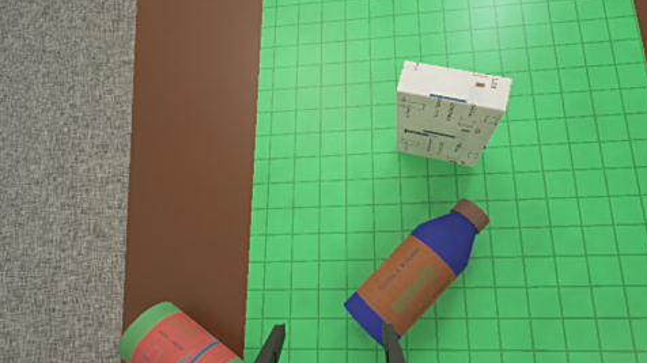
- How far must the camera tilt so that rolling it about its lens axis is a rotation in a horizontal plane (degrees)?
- roughly 21°
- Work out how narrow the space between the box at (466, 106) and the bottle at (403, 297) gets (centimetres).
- roughly 4.0 centimeters
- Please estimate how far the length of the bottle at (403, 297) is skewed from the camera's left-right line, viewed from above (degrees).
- roughly 44°
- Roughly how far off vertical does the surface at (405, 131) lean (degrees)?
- roughly 0°
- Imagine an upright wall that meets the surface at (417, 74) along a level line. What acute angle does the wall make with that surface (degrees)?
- roughly 90°
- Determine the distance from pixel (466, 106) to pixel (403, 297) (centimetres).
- roughly 14.2 centimeters
